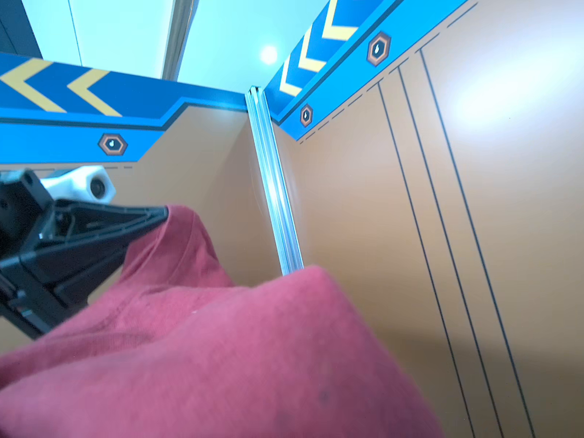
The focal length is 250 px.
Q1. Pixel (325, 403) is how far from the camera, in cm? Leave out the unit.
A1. 6.4

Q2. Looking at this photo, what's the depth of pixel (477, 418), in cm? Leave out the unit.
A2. 34.8

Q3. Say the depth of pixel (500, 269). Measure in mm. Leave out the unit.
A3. 301

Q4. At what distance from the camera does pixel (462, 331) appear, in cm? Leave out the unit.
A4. 34.9

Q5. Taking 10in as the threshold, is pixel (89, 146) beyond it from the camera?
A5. Yes.

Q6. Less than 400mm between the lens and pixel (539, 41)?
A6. Yes.

